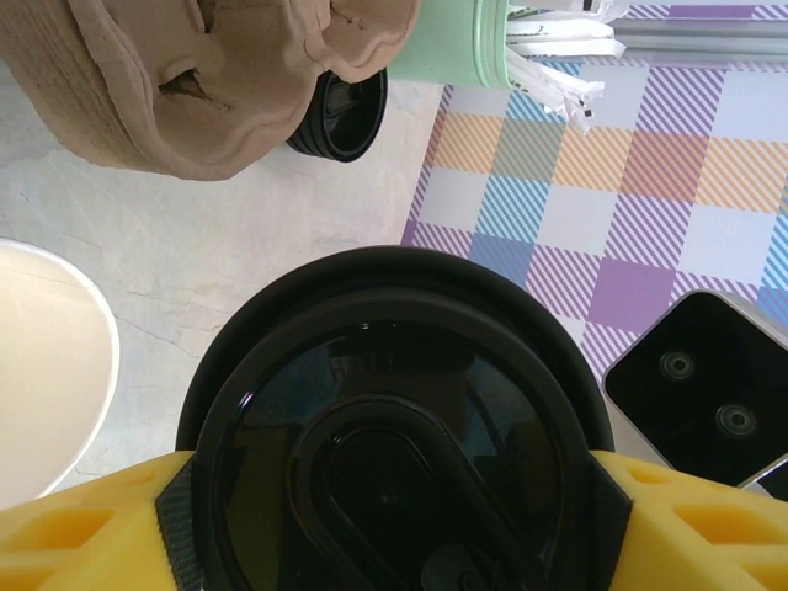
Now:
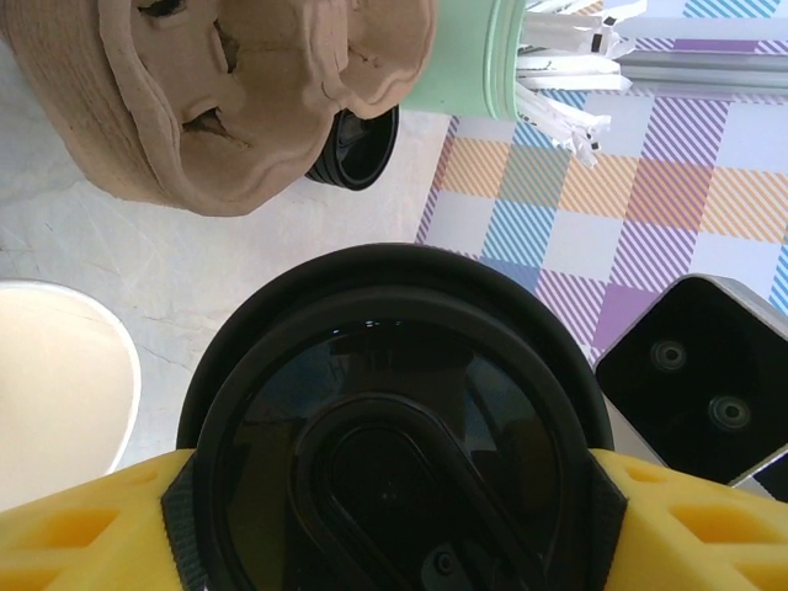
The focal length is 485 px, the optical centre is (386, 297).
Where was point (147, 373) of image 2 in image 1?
[134, 349]
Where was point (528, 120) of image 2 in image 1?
[520, 86]
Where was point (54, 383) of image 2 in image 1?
[31, 352]
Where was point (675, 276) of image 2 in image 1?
[670, 249]
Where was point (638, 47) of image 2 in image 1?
[632, 14]
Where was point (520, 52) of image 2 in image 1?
[510, 16]
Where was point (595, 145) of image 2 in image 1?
[588, 113]
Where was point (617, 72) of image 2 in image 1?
[610, 36]
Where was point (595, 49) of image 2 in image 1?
[587, 7]
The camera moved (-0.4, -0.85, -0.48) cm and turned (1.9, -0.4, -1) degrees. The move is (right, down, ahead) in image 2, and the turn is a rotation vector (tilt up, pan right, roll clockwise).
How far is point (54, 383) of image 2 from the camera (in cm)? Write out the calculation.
In image 1: (31, 352)
Lens distortion: small
With the camera's turn undone = (31, 352) rotated by (-1.9, 0.4, 1) degrees = (34, 362)
Disparity in y = 362 - 383 = -21 px
Pixels from centre = 362 - 297 = 65 px
Depth = (focal length × move down - pixels from centre × move ahead) / disparity = (485 × (-0.85) - 65 × (-0.48)) / (-21) = (-412.25 - (-31.2)) / (-21) = -381.05 / (-21) = 18.1 cm
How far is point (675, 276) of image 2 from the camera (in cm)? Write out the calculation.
In image 1: (670, 249)
Lens distortion: small
With the camera's turn undone = (670, 249) rotated by (-1.9, 0.4, 1) degrees = (674, 270)
Disparity in y = 270 - 276 = -6 px, too small to triangulate
Estimated depth ≈ 61.5 cm
